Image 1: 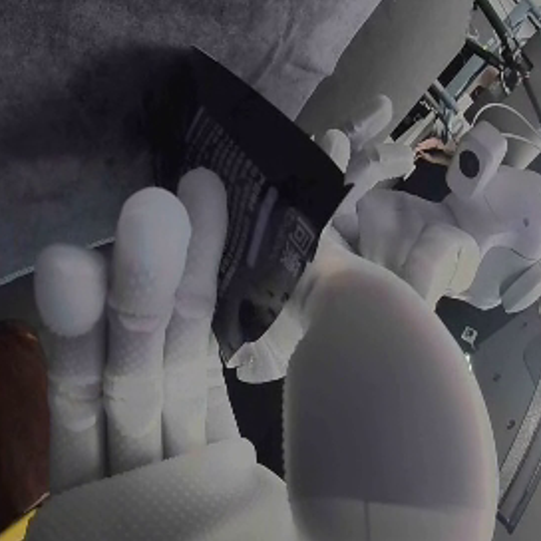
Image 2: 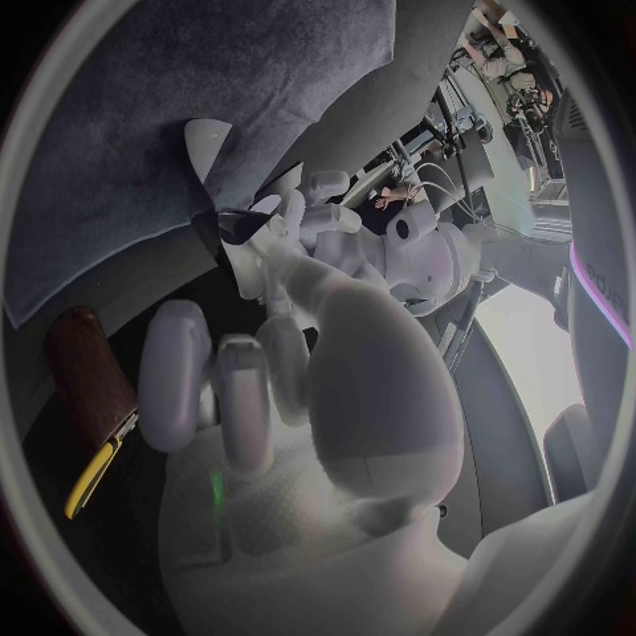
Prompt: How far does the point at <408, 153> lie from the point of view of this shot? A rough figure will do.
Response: Approximately 34 inches

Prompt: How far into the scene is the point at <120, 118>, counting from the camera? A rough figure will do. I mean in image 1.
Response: Approximately 5 inches

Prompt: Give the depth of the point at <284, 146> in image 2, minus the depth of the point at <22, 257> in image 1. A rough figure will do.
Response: 3 inches

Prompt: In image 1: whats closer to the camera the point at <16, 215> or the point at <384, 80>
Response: The point at <16, 215>

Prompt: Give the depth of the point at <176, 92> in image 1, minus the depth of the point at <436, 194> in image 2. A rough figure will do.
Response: -33 inches

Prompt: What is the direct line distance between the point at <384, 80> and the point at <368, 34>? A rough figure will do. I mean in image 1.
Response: Approximately 5 inches

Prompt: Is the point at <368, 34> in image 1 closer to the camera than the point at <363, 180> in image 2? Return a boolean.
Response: True

